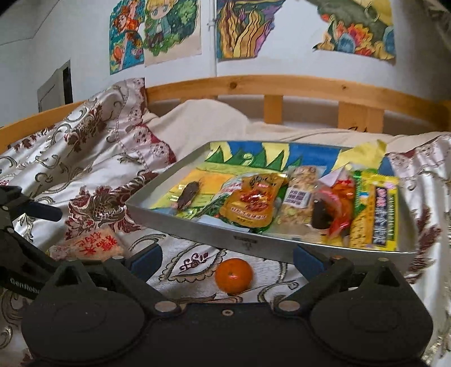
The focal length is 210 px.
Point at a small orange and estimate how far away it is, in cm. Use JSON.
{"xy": [233, 275], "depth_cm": 17.2}
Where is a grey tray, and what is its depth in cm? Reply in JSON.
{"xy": [225, 240], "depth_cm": 21.4}
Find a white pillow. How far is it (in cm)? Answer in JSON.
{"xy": [203, 118], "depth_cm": 50.0}
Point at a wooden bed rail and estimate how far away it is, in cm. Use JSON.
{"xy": [282, 84], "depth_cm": 45.5}
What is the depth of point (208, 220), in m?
0.229
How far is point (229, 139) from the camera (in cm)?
46.3
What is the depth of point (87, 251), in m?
0.195
